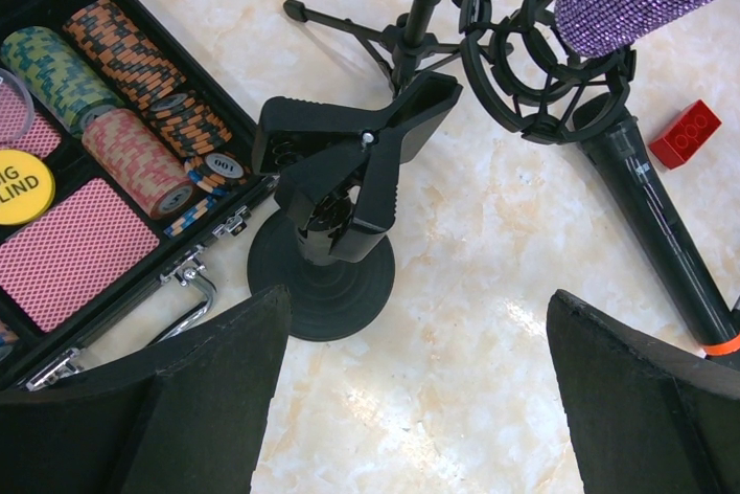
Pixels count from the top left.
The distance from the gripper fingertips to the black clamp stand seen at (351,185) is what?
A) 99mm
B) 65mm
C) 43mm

C

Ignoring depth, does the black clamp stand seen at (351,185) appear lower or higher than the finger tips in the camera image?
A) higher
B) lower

A

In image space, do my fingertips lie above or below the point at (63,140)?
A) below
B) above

A

